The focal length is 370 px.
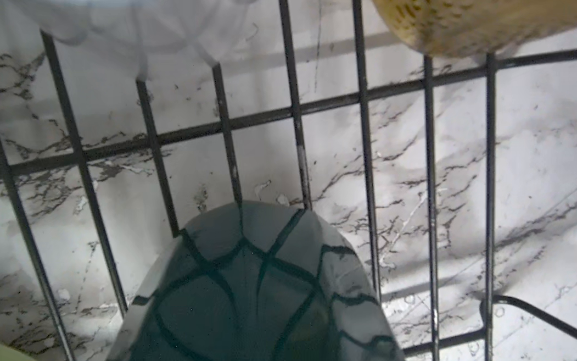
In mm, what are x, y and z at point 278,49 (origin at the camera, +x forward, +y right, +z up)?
(143, -5, 46)

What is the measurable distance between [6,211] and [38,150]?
2.7cm

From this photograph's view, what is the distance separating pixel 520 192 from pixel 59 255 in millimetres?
211

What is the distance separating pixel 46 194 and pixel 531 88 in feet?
0.69

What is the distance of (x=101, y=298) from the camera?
0.15 metres

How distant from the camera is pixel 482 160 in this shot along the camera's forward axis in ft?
0.59

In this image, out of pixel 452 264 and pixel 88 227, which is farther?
pixel 452 264

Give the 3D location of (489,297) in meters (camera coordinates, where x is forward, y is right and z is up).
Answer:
(0.194, 0.097, -0.054)

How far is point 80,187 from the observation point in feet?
0.45

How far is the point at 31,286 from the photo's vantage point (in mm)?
142

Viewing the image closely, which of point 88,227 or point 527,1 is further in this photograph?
point 88,227

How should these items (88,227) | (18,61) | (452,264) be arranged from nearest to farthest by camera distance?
(18,61) → (88,227) → (452,264)

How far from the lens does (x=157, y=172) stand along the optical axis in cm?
14.1

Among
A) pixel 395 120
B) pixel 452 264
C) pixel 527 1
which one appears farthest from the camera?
pixel 452 264

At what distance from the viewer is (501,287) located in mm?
201

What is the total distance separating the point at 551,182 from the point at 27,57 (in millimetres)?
232

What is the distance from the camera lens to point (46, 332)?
147mm

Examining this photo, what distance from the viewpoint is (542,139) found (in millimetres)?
187

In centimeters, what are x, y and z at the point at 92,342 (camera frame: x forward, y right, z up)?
(15.4, -8.9, -6.8)

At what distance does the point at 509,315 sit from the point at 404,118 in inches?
4.72

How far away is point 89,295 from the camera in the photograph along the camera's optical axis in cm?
14.8

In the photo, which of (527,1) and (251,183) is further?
(251,183)

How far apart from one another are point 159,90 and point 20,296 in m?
0.10
